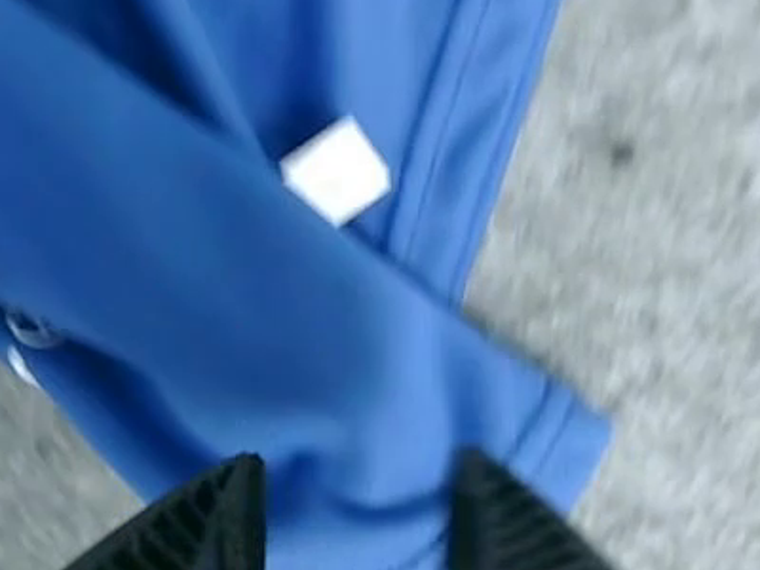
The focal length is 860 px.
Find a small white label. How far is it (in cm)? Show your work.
Location: (335, 171)
Endpoints: (303, 199), (374, 148)
Apparent size = sqrt((374 - 303)^2 + (199 - 148)^2) = 87 px
Actual size: about 1.9 cm
Distance = focal length * actual size / apparent size = 860 * 1.9 / 87 = 18.8 cm
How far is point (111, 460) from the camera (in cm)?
18.9
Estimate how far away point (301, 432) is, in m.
0.182
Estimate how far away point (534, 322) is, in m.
0.191
